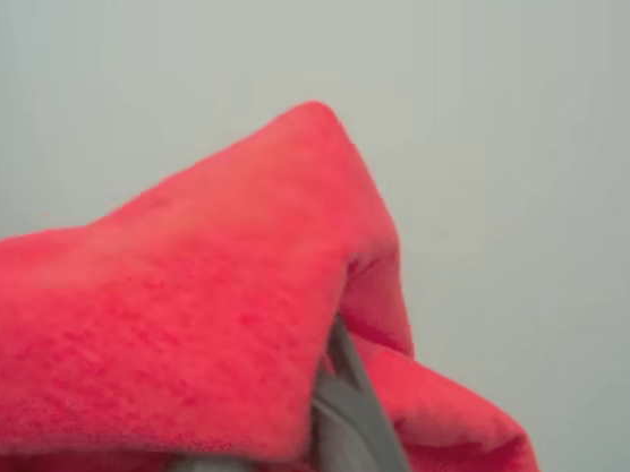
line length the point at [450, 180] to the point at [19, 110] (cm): 53.1
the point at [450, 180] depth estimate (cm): 57.4
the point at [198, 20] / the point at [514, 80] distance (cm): 31.9
